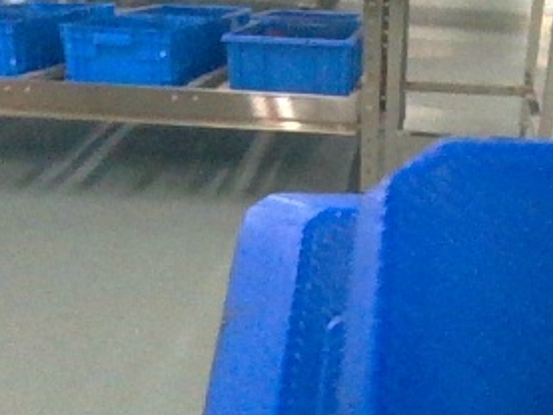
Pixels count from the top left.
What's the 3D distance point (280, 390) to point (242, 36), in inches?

88.3 inches.

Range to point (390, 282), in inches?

2.4 inches.

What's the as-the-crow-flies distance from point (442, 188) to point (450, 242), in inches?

0.2 inches.

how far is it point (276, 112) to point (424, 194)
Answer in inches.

88.2 inches.

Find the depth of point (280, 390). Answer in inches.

2.9 inches.

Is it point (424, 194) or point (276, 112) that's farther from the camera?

Point (276, 112).

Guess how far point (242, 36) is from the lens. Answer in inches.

89.2 inches.

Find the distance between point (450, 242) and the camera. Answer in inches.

2.5 inches.

